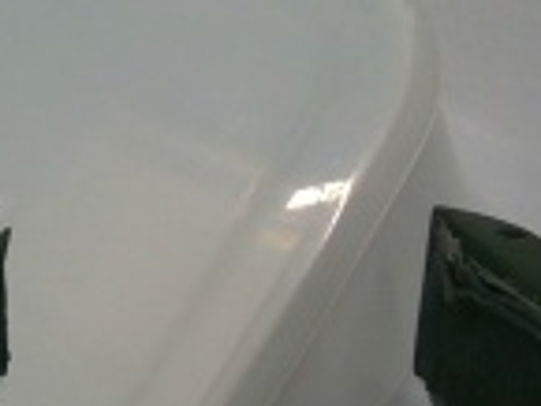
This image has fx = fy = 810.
In this picture, how far from the camera is the surface at 509,27? Report lengths in mm. Number only.

184

Would you say the surface at 20,102 sits under 300 mm away from the camera? Write 1 for yes and 0 for no.

1

What distance is there between the surface at 475,206 and the surface at 363,396? Report lengths in mm. Number only.

44

How far is the surface at 475,206 from where the picture was taken? Report lengths in mm. Number only.

170

Give the depth of the surface at 5,72 relative to the camera. Report lengths in mm. Number only.

152

Report the depth value at the surface at 363,396. Report lengths in mm. Number only.

158

